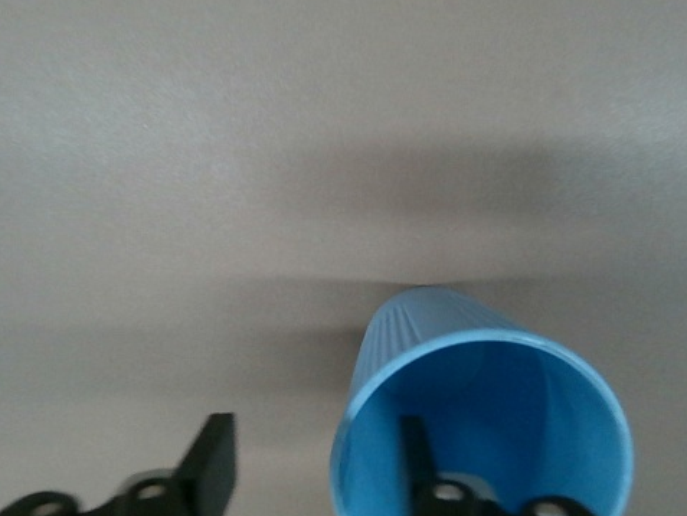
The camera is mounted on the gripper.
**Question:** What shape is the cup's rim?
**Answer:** The cup's rim is round.

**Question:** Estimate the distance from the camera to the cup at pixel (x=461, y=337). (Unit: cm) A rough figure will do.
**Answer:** 14 cm.

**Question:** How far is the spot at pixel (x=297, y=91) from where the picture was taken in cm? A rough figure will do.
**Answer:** 23 cm.

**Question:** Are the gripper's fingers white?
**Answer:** No, the gripper's fingers are black.

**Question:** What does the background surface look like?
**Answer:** It is a plain, smooth greyish-beige surface with soft shadows on it.

